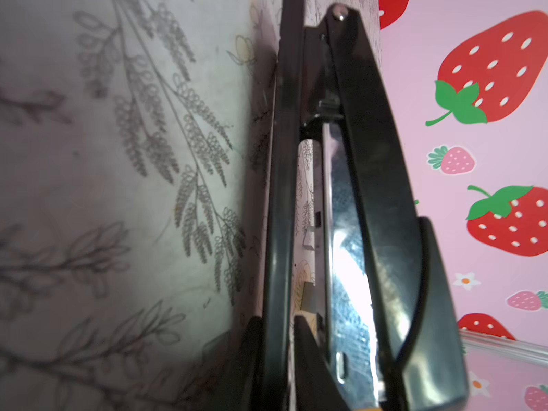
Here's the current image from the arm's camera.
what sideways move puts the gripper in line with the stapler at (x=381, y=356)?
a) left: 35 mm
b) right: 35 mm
b) right: 35 mm
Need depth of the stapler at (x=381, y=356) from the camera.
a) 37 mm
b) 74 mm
b) 74 mm
